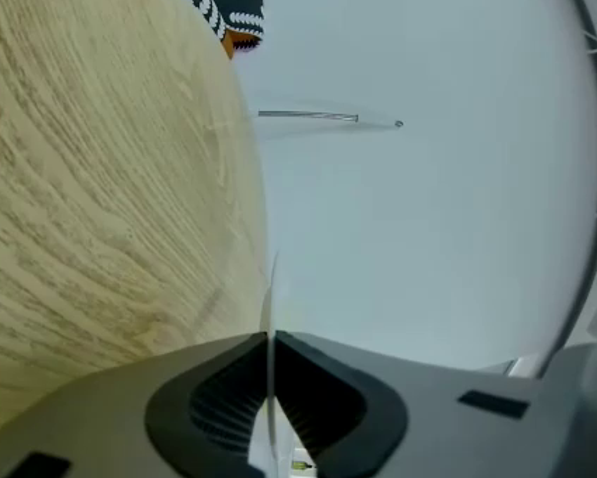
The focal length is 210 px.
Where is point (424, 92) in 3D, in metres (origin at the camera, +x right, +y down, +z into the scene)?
(0.470, -0.519, 0.623)

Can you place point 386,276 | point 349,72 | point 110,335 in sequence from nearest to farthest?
point 110,335 → point 349,72 → point 386,276

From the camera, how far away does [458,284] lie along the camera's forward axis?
0.836 metres

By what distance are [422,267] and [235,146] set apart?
33.55 inches

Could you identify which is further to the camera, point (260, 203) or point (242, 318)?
point (260, 203)

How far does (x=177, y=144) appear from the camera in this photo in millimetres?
129

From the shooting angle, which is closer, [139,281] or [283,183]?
[139,281]

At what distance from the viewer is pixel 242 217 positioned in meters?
0.297

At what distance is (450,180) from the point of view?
28.08 inches

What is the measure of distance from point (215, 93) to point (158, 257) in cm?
18.4

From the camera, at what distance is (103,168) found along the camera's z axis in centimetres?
6.9

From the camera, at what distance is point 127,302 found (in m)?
0.085

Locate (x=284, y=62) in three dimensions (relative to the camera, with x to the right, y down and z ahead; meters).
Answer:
(-0.034, -0.629, 0.621)

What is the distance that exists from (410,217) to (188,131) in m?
0.806

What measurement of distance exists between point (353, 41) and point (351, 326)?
114.9 cm

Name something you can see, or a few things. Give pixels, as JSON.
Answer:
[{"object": "table", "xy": [17, 197]}, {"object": "thin white plate", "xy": [269, 293]}]

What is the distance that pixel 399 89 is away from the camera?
0.629 metres

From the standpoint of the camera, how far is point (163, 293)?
11.8 centimetres
